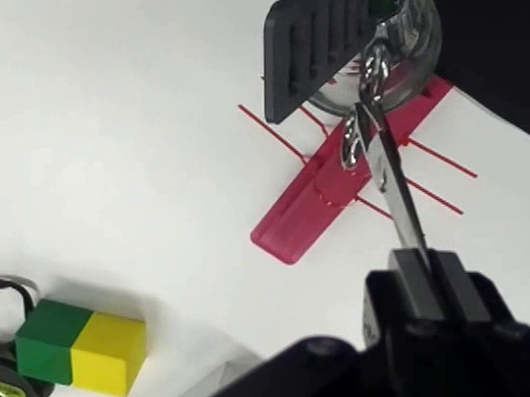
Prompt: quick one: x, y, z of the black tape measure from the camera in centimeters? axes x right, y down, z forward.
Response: (-25.4, 16.8, 65.0)

